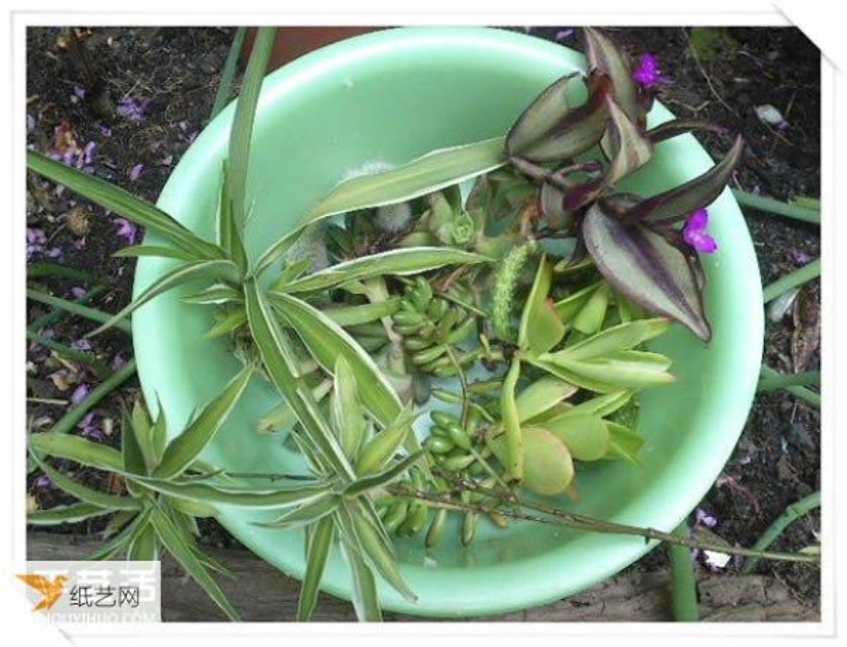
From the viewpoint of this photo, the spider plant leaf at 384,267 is 665 mm away.
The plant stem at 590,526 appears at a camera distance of 632 mm.
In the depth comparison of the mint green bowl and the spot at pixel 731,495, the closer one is the mint green bowl.
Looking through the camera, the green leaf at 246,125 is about 630 mm away.
